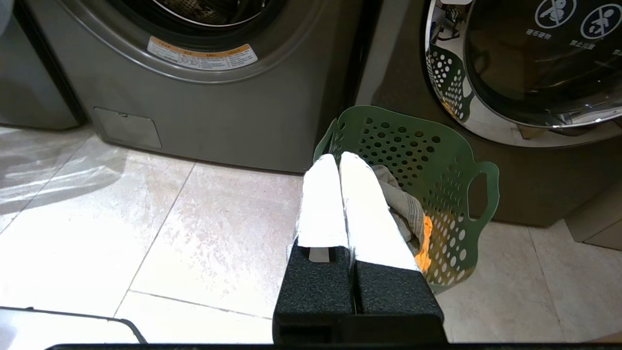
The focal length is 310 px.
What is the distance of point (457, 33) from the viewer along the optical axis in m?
0.534

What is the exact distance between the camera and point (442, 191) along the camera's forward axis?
2.337ft

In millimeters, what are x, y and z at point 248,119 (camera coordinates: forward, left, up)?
(783, 162, 132)

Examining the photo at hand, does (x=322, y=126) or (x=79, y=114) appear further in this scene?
(x=79, y=114)

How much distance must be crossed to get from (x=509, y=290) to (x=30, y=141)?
1384 millimetres

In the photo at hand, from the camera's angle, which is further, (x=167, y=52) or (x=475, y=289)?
(x=475, y=289)

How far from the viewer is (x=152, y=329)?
63.6 centimetres

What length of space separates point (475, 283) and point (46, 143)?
125.4 cm

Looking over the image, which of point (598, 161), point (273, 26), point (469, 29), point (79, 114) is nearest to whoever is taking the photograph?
point (469, 29)

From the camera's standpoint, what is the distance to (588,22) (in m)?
0.496

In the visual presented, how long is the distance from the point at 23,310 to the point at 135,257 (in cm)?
21.5

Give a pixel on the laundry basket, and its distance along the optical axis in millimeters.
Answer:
(466,161), 645 millimeters

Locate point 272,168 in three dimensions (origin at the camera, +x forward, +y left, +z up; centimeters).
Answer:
(92.3, 12.0, 1.1)

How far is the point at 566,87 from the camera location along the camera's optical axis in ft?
1.941

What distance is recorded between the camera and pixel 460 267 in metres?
0.532

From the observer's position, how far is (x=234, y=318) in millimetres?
671

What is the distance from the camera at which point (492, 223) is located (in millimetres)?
918

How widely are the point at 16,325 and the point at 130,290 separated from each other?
20.3cm
